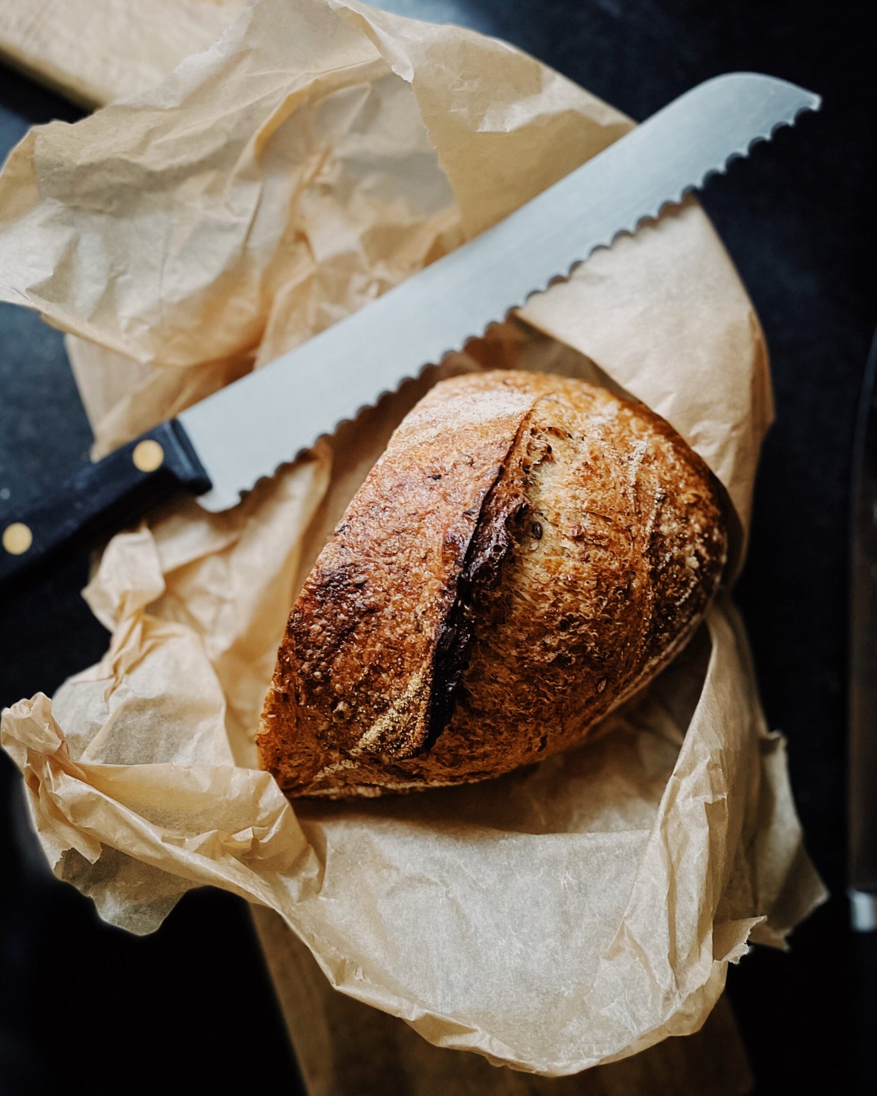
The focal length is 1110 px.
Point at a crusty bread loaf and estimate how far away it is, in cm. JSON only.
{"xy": [493, 589], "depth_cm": 29.6}
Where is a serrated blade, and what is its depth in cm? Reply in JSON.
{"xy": [482, 283], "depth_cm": 35.0}
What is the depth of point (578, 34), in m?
0.406
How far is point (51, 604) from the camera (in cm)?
38.3
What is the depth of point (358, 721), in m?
0.310
